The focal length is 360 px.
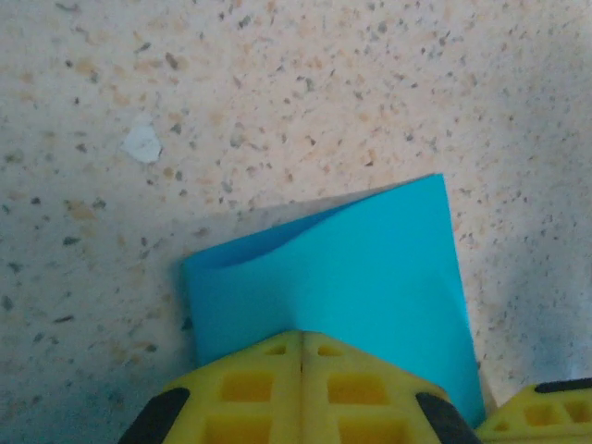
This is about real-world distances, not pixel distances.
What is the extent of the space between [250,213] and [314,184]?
21mm

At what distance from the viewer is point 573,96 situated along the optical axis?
179mm

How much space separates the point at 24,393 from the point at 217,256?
0.142 feet

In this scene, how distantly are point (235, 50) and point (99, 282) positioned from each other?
0.201 feet

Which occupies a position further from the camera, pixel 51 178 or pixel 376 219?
pixel 376 219

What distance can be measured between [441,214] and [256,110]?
0.07 meters

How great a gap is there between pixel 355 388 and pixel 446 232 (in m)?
0.07

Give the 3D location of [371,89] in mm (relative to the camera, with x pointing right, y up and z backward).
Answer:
(23, 40, -110)

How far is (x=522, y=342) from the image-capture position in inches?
5.98

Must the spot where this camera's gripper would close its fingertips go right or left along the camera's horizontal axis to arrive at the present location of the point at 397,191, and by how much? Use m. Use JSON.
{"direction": "right", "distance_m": 0.030}

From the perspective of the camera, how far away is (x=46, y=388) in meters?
0.07

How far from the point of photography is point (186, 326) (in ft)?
0.26

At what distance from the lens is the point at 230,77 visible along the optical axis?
0.09 m

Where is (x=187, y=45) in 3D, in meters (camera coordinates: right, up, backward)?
(-0.025, 0.040, -0.081)

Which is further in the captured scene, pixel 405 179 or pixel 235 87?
pixel 405 179

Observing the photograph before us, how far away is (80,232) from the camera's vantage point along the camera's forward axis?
0.230 feet

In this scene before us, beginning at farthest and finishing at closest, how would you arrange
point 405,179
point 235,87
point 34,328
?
point 405,179
point 235,87
point 34,328

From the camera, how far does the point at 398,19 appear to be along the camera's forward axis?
116 mm

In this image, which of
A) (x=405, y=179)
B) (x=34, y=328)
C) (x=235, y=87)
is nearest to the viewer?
(x=34, y=328)

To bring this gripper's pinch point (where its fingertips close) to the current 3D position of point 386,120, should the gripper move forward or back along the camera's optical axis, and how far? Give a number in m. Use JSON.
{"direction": "forward", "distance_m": 0.020}

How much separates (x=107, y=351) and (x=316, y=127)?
7.3 cm

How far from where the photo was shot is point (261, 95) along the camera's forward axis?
0.09m

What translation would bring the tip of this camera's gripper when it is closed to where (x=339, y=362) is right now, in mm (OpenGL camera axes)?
(8, 5, 19)

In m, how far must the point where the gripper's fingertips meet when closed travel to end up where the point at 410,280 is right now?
0.04

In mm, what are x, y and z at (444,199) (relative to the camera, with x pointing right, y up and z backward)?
(52, 8, -125)

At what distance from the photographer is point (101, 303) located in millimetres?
72
